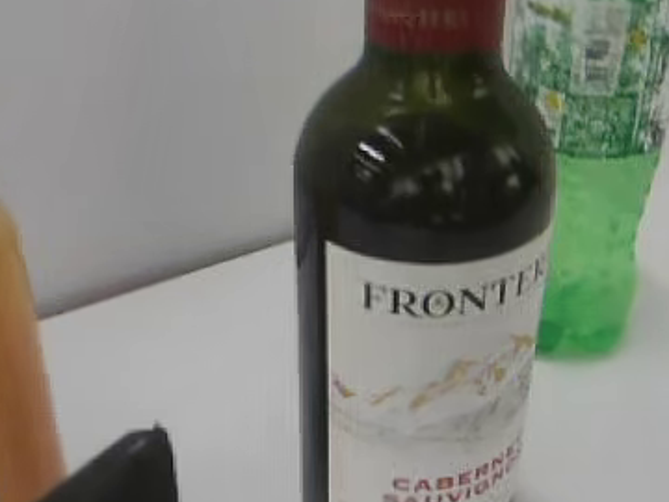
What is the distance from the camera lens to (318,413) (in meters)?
0.216

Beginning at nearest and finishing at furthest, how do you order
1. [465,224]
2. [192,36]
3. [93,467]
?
1. [93,467]
2. [465,224]
3. [192,36]

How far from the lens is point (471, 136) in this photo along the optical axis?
0.592ft

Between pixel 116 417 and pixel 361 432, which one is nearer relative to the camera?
pixel 361 432

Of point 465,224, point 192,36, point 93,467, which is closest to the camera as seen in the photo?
point 93,467

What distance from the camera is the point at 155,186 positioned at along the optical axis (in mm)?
394

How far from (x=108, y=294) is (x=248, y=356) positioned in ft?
0.276

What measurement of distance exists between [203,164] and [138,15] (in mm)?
71

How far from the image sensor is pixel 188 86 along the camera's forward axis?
1.252 ft

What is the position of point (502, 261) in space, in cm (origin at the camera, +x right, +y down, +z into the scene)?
(3.5, 0.2, 18.8)

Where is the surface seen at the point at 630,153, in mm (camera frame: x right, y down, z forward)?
(101, -33, 305)

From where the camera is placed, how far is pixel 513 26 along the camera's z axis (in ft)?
1.031

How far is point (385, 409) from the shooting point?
20.2 cm

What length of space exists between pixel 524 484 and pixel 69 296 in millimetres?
209

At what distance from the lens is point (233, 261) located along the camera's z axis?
1.369 feet

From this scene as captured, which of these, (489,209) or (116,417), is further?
(116,417)

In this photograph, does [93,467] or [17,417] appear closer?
[93,467]

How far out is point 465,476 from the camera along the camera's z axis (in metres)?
0.212

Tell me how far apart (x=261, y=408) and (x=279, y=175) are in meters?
0.131

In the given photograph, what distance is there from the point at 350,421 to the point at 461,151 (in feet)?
0.223

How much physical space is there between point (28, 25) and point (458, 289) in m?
0.219

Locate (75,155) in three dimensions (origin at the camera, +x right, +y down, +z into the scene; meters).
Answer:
(-0.100, -0.037, 0.369)

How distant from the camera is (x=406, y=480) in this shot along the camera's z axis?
207mm
